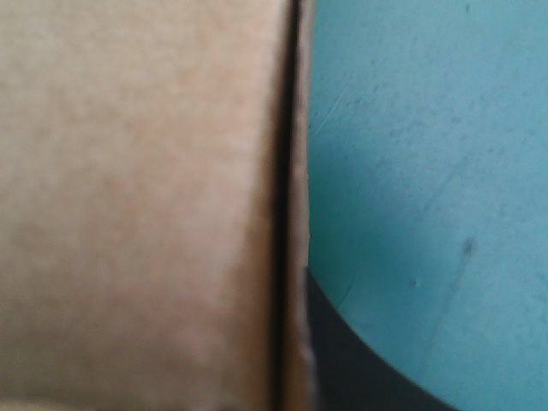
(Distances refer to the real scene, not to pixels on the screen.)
The Euclidean distance from the point at <504, 217> to the point at <421, 290> measures 0.062 metres.
The Euclidean distance from the point at <489, 206> to the point at <475, 169> measures 0.023 metres.
The Euclidean distance from the point at <329, 376> to the point at <427, 339> measures 0.204 metres.
Relative to the camera, the point at <329, 376> sits at a depth of 0.069 metres.
The camera sees the point at <372, 275> at a depth of 0.256 metres.
